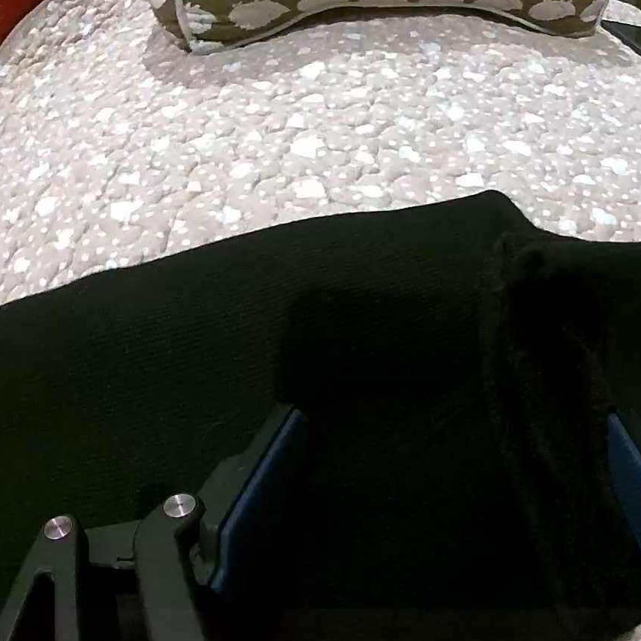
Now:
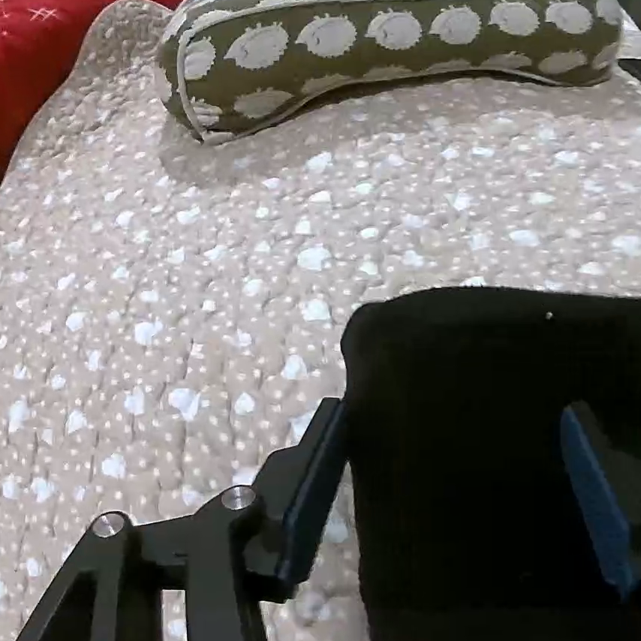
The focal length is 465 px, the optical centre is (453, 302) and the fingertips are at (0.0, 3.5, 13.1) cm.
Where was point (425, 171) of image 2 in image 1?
[418, 85]
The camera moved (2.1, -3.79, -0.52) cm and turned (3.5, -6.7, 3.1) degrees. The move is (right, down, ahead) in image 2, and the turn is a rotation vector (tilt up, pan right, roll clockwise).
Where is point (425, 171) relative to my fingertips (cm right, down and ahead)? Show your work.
In image 1: (418, 85)
Lens distortion: too large to triangulate
Depth by eye ~ 28.8 cm
Right of the camera ~ -1.8 cm
Down from the camera ~ -8.4 cm
Offset = (right, down, depth) - fingertips = (-1.8, -8.4, 28.8) - (0.0, 3.5, 13.1) = (-1.8, -11.9, 15.7) cm
Between the fingers? no
